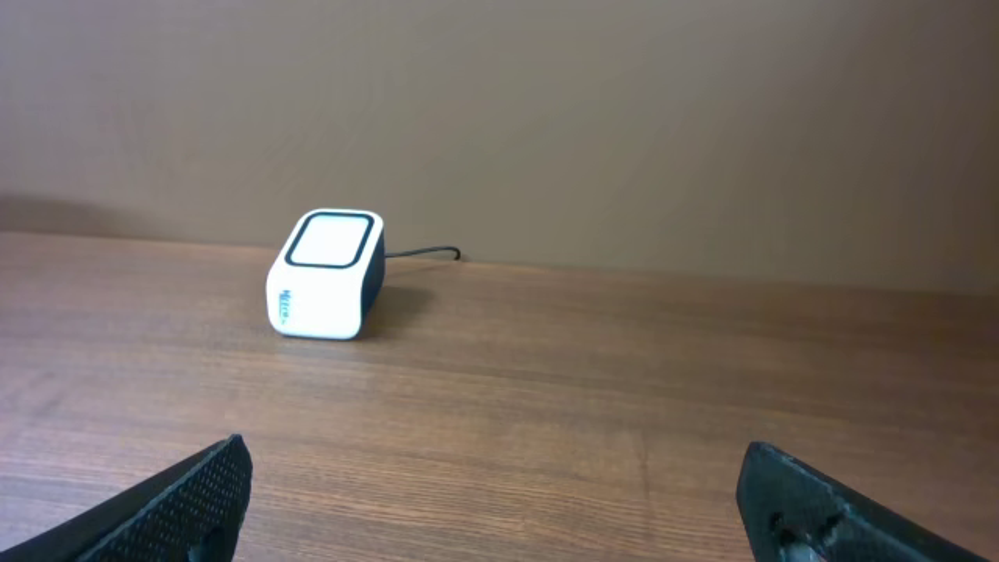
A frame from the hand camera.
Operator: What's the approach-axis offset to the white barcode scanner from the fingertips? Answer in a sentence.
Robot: Looking down the gripper's axis, the fingertips are behind the white barcode scanner by 13.4 inches.
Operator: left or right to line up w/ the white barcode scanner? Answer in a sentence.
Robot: To grasp the white barcode scanner, the jaws have to slide left.
